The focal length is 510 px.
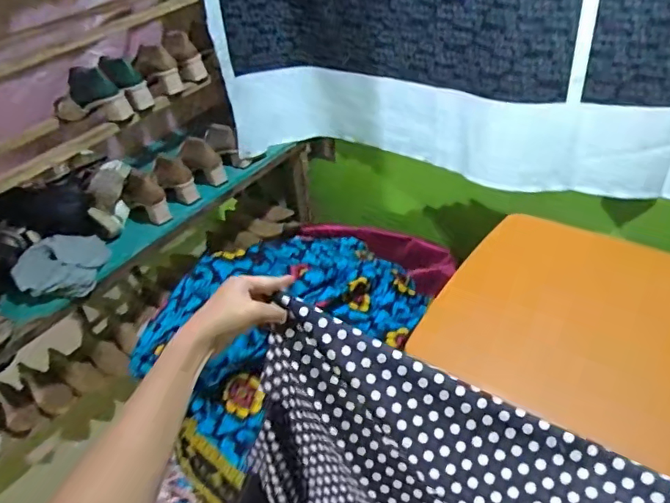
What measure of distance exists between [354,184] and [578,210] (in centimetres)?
79.4

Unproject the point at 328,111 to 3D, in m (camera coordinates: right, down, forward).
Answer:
(-0.019, -0.446, 1.633)

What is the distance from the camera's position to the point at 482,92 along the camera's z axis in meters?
1.252

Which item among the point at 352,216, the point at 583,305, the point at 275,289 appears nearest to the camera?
the point at 275,289

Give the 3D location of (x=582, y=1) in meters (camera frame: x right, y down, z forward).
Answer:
(0.511, -0.517, 1.042)

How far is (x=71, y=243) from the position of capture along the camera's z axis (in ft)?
4.227

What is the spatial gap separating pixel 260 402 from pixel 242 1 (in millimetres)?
1129

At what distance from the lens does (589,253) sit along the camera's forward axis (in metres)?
0.784

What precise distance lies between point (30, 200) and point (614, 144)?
55.13 inches

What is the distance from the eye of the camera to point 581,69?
43.74 inches

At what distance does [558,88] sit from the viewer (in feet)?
3.743

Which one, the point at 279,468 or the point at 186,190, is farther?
the point at 186,190

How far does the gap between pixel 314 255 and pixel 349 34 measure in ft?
2.243

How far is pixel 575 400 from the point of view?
752 mm

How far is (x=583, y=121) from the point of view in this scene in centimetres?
118.4

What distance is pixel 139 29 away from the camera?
4.968 ft

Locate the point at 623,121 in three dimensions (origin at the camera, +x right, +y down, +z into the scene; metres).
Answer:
(0.664, -0.299, 1.155)

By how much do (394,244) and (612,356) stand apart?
0.895m

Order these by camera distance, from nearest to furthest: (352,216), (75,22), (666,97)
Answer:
(666,97) < (75,22) < (352,216)

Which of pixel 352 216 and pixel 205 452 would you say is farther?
pixel 352 216

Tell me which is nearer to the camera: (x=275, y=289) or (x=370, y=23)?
(x=275, y=289)

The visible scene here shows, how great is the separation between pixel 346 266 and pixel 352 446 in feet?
1.762

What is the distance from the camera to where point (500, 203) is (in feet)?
5.345
